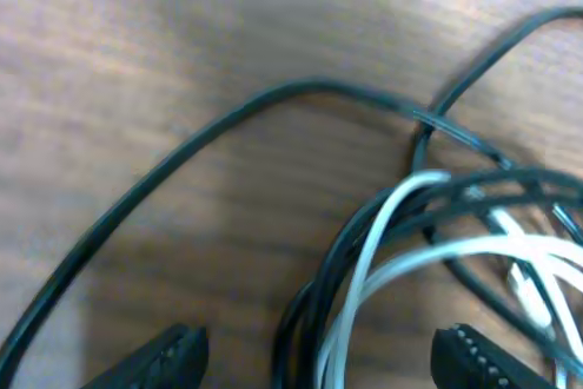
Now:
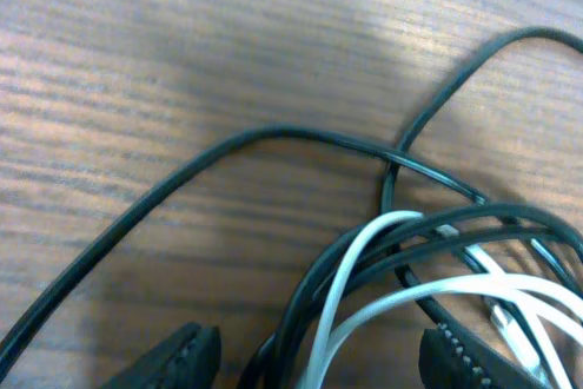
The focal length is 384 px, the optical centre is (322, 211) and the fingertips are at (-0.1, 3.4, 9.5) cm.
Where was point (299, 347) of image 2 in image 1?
[335, 296]
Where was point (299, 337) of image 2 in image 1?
[336, 286]
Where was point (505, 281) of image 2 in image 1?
[524, 242]
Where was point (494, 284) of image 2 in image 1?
[513, 245]
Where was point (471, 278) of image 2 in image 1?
[492, 239]
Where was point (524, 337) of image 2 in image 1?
[538, 296]
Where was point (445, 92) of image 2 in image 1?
[487, 62]
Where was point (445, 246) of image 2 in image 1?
[470, 209]
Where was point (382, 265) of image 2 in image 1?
[410, 224]
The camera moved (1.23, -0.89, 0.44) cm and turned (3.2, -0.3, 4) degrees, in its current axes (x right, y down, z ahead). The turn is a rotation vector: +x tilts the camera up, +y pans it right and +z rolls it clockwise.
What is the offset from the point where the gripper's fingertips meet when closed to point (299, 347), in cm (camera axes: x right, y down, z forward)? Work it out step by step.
Match in image 1: (335, 296)
Lens distortion: small
Without the rotation = (335, 296) rotated by (-3.2, 0.3, -4) degrees = (344, 318)
Parallax in x = 344 - 299 = 45 px
Pixels from centre = 344 - 322 = 22 px
Depth = (focal length * move right - pixels from centre * move ahead) / parallax = (384 * 1.23 - 22 * 0.44) / 45 = (472.32 - 9.68) / 45 = 462.64 / 45 = 10.3 cm
Right of the camera = (x - centre x) * depth / focal length = (299 - 322) * 10.3 / 384 = -0.6 cm
Down from the camera = (y - centre y) * depth / focal length = (347 - 211) * 10.3 / 384 = 3.6 cm
From the fingertips = (right, down, depth) - fingertips = (-0.6, 3.6, 10.3) - (-0.1, 3.4, 9.5) = (-0.5, 0.2, 0.8) cm
Between the fingers? maybe
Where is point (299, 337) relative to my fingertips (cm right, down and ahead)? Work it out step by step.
Match in image 1: (336, 286)
Lens distortion: small
Without the rotation = (336, 286) rotated by (-3.2, 0.3, -4) degrees = (344, 307)
Parallax in x = 344 - 299 = 45 px
Pixels from centre = 344 - 322 = 22 px
Depth = (focal length * move right - pixels from centre * move ahead) / parallax = (384 * 1.23 - 22 * 0.44) / 45 = (472.32 - 9.68) / 45 = 462.64 / 45 = 10.3 cm
Right of the camera = (x - centre x) * depth / focal length = (299 - 322) * 10.3 / 384 = -0.6 cm
Down from the camera = (y - centre y) * depth / focal length = (337 - 211) * 10.3 / 384 = 3.4 cm
From the fingertips = (right, down, depth) - fingertips = (-0.6, 3.4, 10.3) - (-0.1, 3.4, 9.5) = (-0.5, 0.0, 0.8) cm
Between the fingers? maybe
